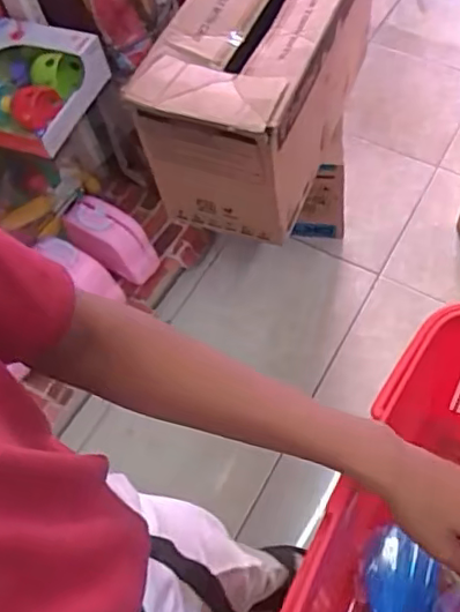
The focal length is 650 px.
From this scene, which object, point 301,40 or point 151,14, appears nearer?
point 301,40

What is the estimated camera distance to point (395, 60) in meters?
1.825

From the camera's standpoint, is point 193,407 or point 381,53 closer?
point 193,407

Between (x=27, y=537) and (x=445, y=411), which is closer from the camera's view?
(x=27, y=537)

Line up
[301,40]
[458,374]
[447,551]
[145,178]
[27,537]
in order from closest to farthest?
[27,537] < [447,551] < [458,374] < [301,40] < [145,178]

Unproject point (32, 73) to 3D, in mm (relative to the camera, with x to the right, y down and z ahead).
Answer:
(-374, -448, 1247)

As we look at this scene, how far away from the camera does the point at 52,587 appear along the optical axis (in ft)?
1.060

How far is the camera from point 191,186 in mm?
1251

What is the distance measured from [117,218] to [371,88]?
2.775 ft

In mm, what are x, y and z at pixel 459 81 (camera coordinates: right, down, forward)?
(661, -648, 1770)

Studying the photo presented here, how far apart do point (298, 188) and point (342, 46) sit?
1.031 feet

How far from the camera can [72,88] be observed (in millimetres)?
1266

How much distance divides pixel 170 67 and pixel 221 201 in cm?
26.7

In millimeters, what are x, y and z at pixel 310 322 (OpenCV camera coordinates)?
(188, 35, 1509)

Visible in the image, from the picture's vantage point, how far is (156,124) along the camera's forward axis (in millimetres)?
1120

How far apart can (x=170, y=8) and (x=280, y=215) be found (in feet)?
1.778

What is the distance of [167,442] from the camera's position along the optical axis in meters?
1.454

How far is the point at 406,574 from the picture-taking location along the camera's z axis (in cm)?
67.8

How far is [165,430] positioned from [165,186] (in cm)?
52.9

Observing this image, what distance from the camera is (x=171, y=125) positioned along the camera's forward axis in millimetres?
1106

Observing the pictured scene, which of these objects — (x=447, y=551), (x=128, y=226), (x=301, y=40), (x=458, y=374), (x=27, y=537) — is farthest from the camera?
(x=128, y=226)

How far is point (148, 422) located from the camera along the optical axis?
4.799 feet

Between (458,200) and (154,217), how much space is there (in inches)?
31.23
